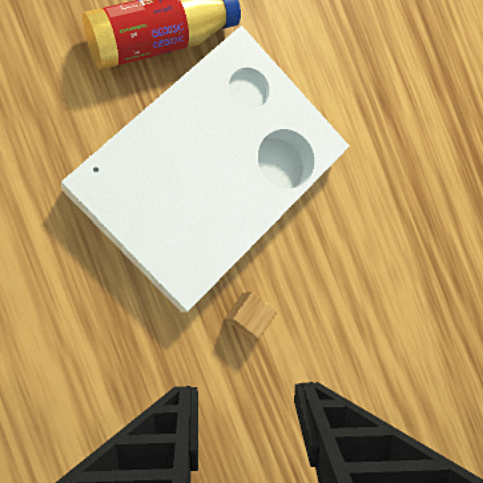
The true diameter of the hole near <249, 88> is 38 millimetres.
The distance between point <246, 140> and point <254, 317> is 153 millimetres.
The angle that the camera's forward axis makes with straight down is 18°.
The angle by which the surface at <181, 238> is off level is 0°.
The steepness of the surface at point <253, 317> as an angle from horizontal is 0°.
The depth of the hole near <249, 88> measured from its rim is 9 millimetres.
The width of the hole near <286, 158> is 54 millimetres.
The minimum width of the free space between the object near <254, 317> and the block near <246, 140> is 28 millimetres.
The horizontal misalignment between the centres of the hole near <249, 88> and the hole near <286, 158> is 70 millimetres.
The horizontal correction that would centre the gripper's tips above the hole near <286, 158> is 203 millimetres.
